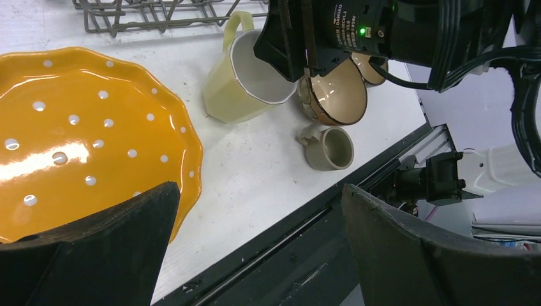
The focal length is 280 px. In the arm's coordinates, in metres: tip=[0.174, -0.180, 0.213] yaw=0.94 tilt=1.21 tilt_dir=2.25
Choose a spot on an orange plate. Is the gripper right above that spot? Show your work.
Orange plate: pixel (100, 140)
Going straight down, the gripper lands at: (162, 206)
Gap right in the picture ≈ -0.072 m
Gap up in the picture ≈ 0.053 m
Picture right, in the arm's axes = (cos(yaw), sin(yaw)) = (cos(0.94), sin(0.94)) = (0.590, 0.808)
Picture up, in the arm's axes = (-sin(yaw), cos(yaw)) = (-0.808, 0.590)
Move = gap right * picture right + gap up * picture up = -0.072 * (0.590, 0.808) + 0.053 * (-0.808, 0.590) = (-0.085, -0.027) m
New position = tip + move = (0.174, -0.180) + (-0.085, -0.027) = (0.089, -0.207) m
Length of the move = sqrt((-0.085)^2 + (-0.027)^2) = 0.089 m
Lined up (within 0.02 m)? 0.089 >= 0.02, so no
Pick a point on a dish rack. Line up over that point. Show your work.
Dish rack: pixel (115, 16)
Going straight down, the gripper lands at: (162, 206)
Gap right in the picture ≈ -0.077 m
Gap up in the picture ≈ 0.210 m
Picture right, in the arm's axes = (cos(yaw), sin(yaw)) = (cos(0.94), sin(0.94)) = (0.590, 0.808)
Picture up, in the arm's axes = (-sin(yaw), cos(yaw)) = (-0.808, 0.590)
Move = gap right * picture right + gap up * picture up = -0.077 * (0.590, 0.808) + 0.210 * (-0.808, 0.590) = (-0.215, 0.062) m
New position = tip + move = (0.174, -0.180) + (-0.215, 0.062) = (-0.041, -0.118) m
Length of the move = sqrt((-0.215)^2 + 0.062^2) = 0.224 m
Already lined up (within 0.02 m)? 0.224 >= 0.02, so no
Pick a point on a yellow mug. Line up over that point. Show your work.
Yellow mug: pixel (247, 88)
Going straight down, the gripper lands at: (162, 206)
Gap right in the picture ≈ 0.046 m
Gap up in the picture ≈ 0.114 m
Picture right, in the arm's axes = (cos(yaw), sin(yaw)) = (cos(0.94), sin(0.94)) = (0.590, 0.808)
Picture up, in the arm's axes = (-sin(yaw), cos(yaw)) = (-0.808, 0.590)
Move = gap right * picture right + gap up * picture up = 0.046 * (0.590, 0.808) + 0.114 * (-0.808, 0.590) = (-0.065, 0.104) m
New position = tip + move = (0.174, -0.180) + (-0.065, 0.104) = (0.109, -0.076) m
Length of the move = sqrt((-0.065)^2 + 0.104^2) = 0.123 m
Already lined up (within 0.02 m)? 0.123 >= 0.02, so no
